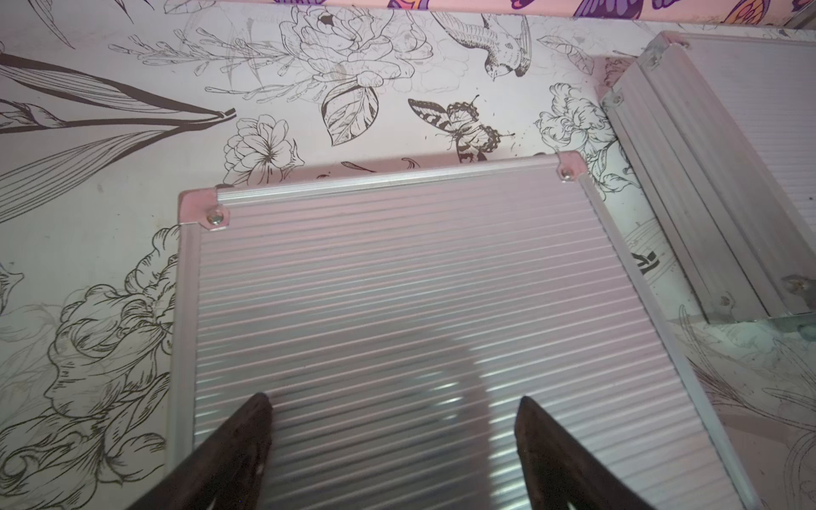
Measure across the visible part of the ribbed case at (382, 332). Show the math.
Real span ≈ 20.2 cm
Edges: (175, 333), (668, 332)
Span in the image = √((668 - 175)² + (333 - 332)²) = 493 px
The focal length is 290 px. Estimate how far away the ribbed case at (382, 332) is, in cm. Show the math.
Distance = focal length × real span / span in the image = 290 × 20.2 / 493 = 11.9 cm
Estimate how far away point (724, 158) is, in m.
0.194
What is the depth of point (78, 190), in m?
0.179
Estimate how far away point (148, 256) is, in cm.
17.0
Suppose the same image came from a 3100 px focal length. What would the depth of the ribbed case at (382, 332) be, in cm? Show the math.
Distance = focal length × real span / span in the image = 3100 × 20.2 / 493 = 127.0 cm
